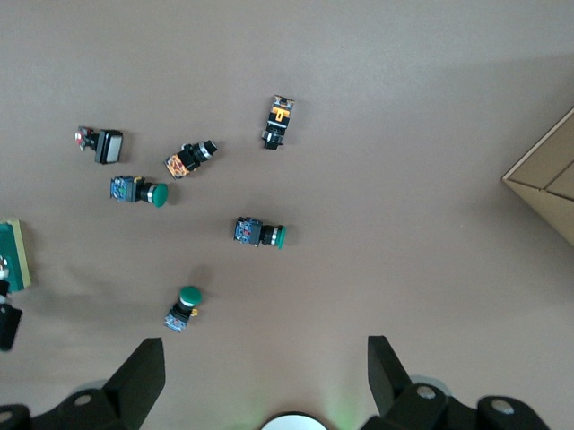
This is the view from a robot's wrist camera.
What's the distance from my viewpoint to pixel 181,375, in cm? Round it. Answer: The range from the camera to pixel 181,375 is 67 cm.
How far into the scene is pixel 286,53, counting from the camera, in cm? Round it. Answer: The distance between the lens and pixel 286,53 is 49 cm.
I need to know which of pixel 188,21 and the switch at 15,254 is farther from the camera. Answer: Comparing the switch at 15,254 and pixel 188,21, the more distant object is the switch at 15,254.
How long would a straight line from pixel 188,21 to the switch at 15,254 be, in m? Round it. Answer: The direct distance between pixel 188,21 and the switch at 15,254 works out to 0.47 m.
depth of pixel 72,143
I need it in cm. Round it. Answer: The camera sees pixel 72,143 at a depth of 53 cm.
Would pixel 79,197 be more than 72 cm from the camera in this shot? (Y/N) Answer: N
